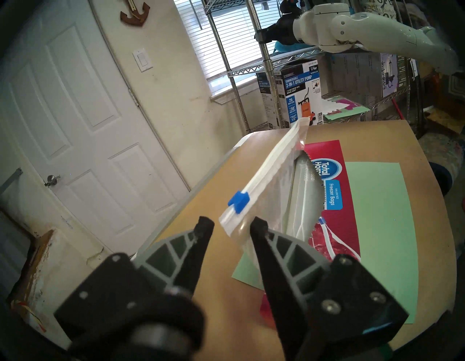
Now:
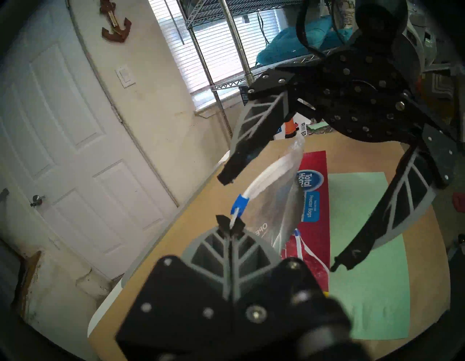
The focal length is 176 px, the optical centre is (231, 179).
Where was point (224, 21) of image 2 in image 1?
[244, 7]
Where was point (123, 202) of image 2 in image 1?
[137, 184]
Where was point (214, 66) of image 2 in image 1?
[232, 52]
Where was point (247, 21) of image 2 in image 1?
[266, 8]
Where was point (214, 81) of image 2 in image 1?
[231, 67]
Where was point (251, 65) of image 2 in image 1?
[269, 52]
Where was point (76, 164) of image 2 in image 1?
[92, 146]
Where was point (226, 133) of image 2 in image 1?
[241, 121]
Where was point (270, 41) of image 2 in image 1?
hidden
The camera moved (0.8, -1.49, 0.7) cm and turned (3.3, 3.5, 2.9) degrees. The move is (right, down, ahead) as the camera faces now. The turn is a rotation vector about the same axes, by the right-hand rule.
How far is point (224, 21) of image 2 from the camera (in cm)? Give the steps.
Same point in image 1: (244, 7)
Lens distortion: too large to triangulate
Estimated depth ≈ 99.4 cm
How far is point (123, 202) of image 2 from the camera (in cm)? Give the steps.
Same point in image 1: (137, 184)
Lens distortion: too large to triangulate
Estimated depth ≈ 111.2 cm
